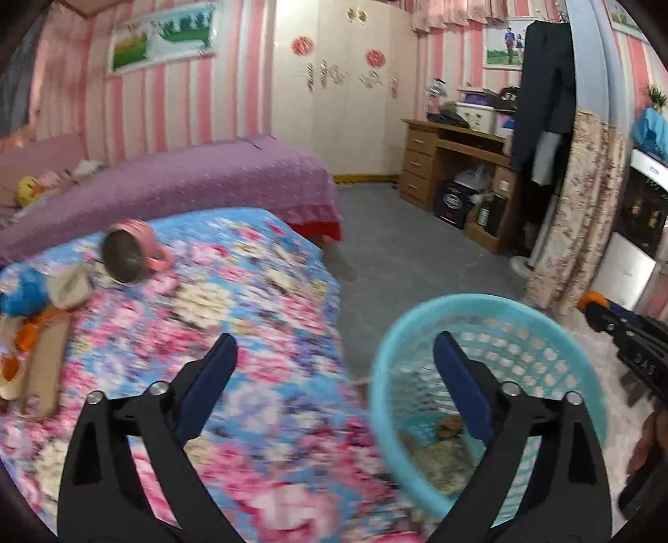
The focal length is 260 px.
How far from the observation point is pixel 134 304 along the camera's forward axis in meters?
0.225

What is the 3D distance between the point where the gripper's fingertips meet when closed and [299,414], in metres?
0.071

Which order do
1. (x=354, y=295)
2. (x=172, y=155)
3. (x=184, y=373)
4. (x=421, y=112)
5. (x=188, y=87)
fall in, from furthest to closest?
(x=421, y=112)
(x=188, y=87)
(x=172, y=155)
(x=354, y=295)
(x=184, y=373)

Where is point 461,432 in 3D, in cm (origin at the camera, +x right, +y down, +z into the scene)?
(19.7, 25.5, 29.9)

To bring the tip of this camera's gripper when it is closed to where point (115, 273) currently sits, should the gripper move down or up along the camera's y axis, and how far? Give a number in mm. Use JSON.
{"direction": "up", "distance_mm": 25}

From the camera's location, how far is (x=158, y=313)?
0.219 meters

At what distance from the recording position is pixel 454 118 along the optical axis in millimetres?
1626

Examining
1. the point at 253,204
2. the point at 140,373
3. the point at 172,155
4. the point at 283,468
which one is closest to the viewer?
the point at 283,468

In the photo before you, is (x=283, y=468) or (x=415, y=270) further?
(x=415, y=270)

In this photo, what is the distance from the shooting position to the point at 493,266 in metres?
1.313

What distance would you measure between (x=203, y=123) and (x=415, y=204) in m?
2.319

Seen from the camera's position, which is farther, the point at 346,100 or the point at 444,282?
the point at 346,100

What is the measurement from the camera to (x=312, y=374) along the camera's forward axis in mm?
181

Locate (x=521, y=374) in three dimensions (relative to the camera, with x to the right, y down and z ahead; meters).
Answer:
(0.239, 0.139, 0.243)

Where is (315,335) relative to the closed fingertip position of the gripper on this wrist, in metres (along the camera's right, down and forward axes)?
(-0.016, 0.026, 0.090)

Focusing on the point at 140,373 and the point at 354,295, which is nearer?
the point at 140,373

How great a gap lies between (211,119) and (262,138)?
3.266 feet

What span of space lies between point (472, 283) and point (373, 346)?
678 millimetres

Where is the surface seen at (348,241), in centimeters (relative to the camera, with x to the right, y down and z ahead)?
(8.5, -14.1, 148.3)

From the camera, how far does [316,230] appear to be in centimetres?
111.1

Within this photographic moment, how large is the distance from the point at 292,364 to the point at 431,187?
79.87 inches

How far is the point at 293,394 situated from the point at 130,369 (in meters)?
0.150

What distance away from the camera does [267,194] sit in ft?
3.133

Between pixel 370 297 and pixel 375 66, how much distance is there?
2357mm

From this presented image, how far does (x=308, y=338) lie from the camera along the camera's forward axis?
0.698 ft

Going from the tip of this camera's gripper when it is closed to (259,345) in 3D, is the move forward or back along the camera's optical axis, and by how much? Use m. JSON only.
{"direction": "forward", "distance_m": 0.070}

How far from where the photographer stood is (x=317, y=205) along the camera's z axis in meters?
1.043
